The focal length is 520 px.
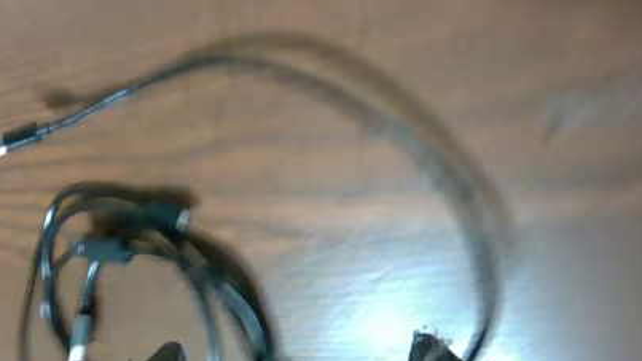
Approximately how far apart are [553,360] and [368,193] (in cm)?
10.0

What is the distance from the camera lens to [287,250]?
0.245m

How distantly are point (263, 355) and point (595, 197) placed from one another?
167mm

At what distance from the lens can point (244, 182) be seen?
9.71 inches

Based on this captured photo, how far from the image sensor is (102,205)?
0.281 metres

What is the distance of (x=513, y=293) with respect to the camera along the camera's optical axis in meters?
0.211

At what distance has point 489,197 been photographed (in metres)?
0.208

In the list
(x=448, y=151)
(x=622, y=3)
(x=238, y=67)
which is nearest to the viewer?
(x=622, y=3)

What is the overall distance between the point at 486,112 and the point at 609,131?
0.042 meters

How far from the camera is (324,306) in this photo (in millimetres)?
242

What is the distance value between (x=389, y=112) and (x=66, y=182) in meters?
0.191

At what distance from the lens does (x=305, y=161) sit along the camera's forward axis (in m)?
0.234

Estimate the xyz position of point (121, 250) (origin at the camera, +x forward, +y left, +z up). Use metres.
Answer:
(0.277, 0.110, -0.039)

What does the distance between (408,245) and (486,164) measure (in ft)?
0.153

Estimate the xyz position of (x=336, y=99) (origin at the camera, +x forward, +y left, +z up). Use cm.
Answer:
(22.3, -0.6, 3.4)

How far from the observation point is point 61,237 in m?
0.298

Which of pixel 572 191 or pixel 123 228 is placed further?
pixel 123 228

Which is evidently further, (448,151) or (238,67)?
(238,67)

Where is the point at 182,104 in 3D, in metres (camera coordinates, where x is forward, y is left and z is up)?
(0.252, 0.068, 0.037)

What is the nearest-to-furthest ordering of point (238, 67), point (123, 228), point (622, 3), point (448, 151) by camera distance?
point (622, 3) → point (448, 151) → point (238, 67) → point (123, 228)

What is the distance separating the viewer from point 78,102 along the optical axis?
274mm

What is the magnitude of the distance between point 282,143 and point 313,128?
17 mm

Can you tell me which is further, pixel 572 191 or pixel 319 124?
pixel 319 124
